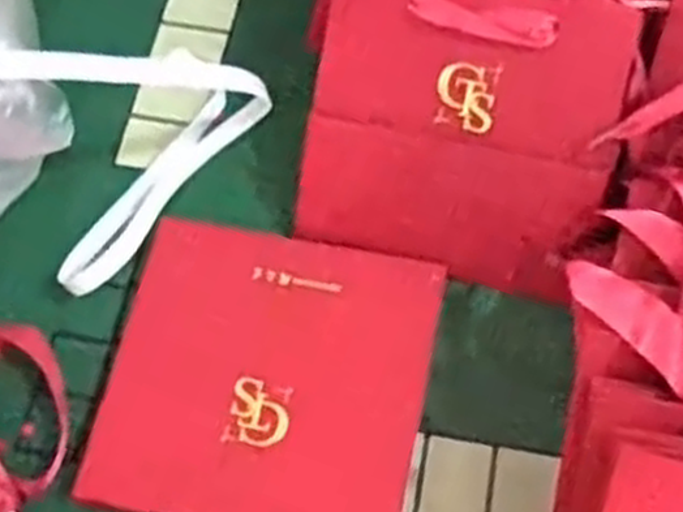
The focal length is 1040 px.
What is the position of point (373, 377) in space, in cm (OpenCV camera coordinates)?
(1.5, 5.5, 47.1)

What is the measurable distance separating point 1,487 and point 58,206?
14.7 cm

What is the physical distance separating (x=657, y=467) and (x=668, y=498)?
0.01 metres

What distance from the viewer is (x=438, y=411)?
48.6 cm

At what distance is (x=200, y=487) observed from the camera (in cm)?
45.6

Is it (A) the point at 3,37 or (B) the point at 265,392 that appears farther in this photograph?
(B) the point at 265,392

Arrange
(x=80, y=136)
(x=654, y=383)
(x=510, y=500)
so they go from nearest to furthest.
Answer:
(x=654, y=383), (x=510, y=500), (x=80, y=136)

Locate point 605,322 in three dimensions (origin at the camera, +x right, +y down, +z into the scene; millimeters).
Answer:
(103, 26, 405)

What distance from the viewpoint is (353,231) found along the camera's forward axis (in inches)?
19.54

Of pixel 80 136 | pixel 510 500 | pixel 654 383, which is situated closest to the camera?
pixel 654 383

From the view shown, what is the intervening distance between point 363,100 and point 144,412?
17.3 cm

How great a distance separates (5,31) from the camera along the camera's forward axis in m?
0.39

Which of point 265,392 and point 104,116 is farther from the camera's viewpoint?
point 104,116

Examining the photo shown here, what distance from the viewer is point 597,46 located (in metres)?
0.46

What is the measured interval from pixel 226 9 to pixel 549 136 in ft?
0.68

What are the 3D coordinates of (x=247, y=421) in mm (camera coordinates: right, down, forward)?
(-42, 73, 460)

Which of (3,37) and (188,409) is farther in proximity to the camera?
(188,409)

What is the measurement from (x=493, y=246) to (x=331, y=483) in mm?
134

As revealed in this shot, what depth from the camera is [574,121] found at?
1.544ft

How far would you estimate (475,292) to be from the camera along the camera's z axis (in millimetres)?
509

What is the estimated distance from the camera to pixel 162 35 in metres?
0.56

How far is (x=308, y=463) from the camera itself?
0.45 metres

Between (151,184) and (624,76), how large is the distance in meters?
0.23
